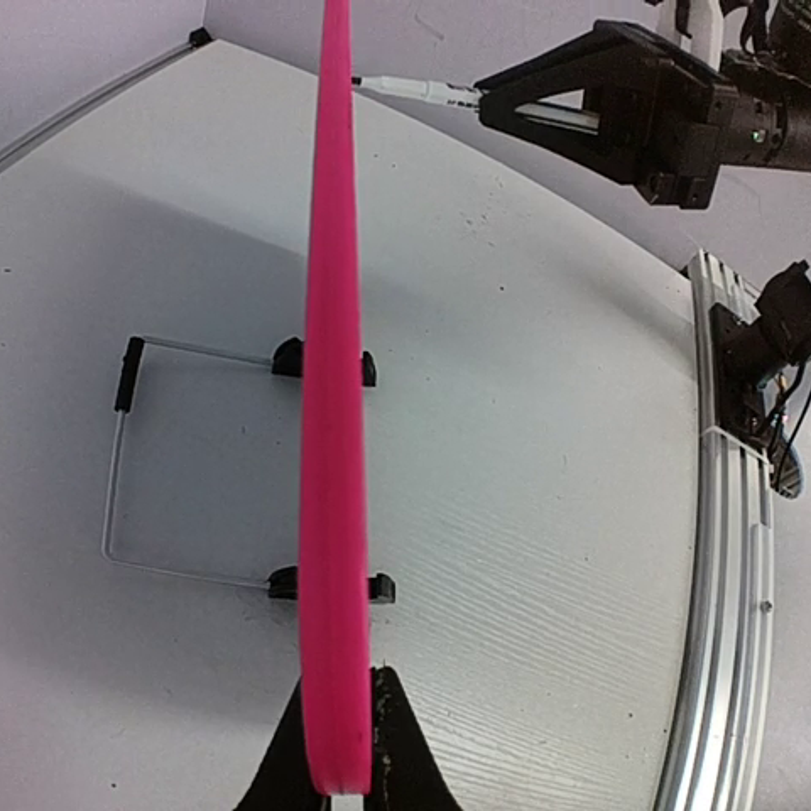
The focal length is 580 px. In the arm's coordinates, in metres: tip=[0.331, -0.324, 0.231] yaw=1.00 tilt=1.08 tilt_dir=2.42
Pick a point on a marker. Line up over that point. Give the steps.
Marker: at (426, 92)
Spot straight below the gripper: (244, 725)
Error right in the image ≈ 0.032 m
Error up in the image ≈ 0.230 m
Image right, in the arm's axes = (cos(yaw), sin(yaw)) = (cos(1.00), sin(1.00)) = (0.540, 0.841)
Image up, in the arm's axes = (-sin(yaw), cos(yaw)) = (-0.841, 0.540)
Move = error right · image right + error up · image up = 0.032 · (0.540, 0.841) + 0.230 · (-0.841, 0.540) = (-0.176, 0.151) m
Target = tip + move = (0.331, -0.324) + (-0.176, 0.151) = (0.155, -0.173) m
Distance to move = √((-0.176)² + 0.151²) = 0.232 m
Lined up to begin with (within 0.02 m)? 0.232 ≥ 0.02, so no
